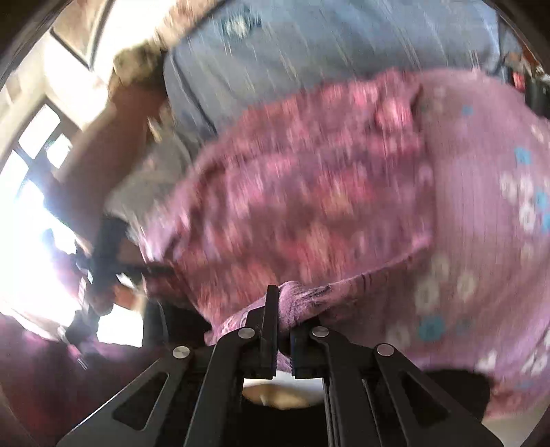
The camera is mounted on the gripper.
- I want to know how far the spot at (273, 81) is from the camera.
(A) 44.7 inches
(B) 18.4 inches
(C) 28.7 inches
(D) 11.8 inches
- B
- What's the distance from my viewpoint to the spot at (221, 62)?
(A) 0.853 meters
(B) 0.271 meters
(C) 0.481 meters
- C
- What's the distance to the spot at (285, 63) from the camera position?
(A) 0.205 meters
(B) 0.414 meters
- B
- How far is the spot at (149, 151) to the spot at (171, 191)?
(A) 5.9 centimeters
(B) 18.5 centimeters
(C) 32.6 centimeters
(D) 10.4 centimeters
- C
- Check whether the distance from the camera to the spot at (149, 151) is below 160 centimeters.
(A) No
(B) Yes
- B
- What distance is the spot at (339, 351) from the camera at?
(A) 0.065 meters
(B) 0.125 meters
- A
